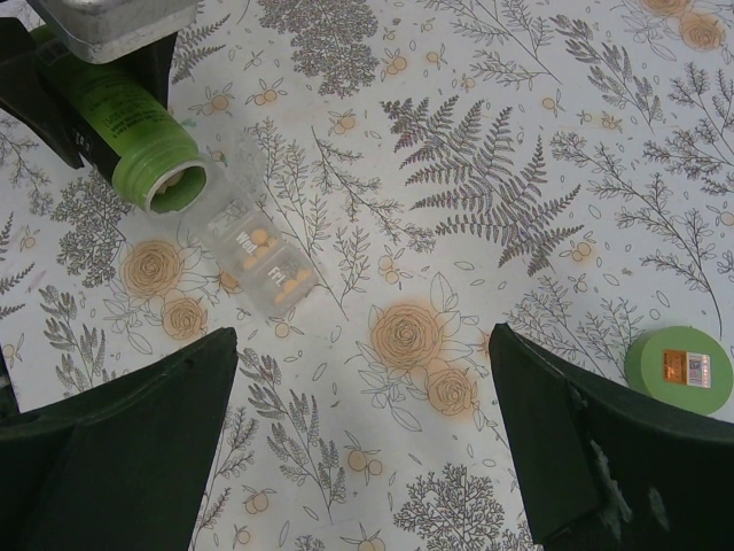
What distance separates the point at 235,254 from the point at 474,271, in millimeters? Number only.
151
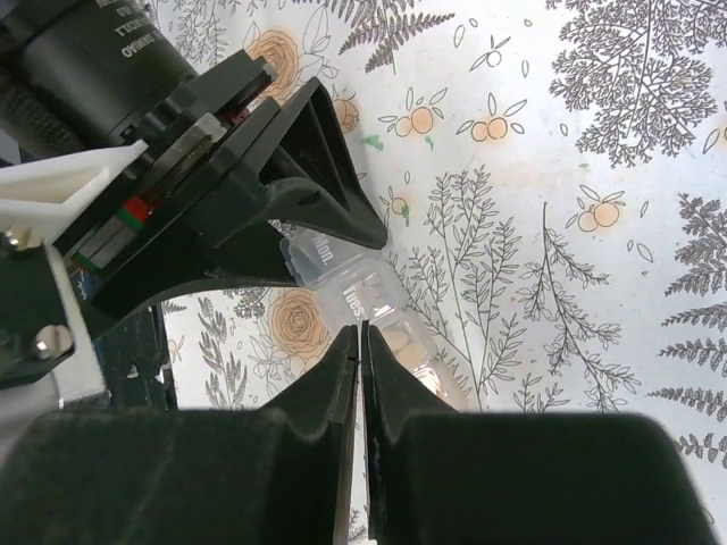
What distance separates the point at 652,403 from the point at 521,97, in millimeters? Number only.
144
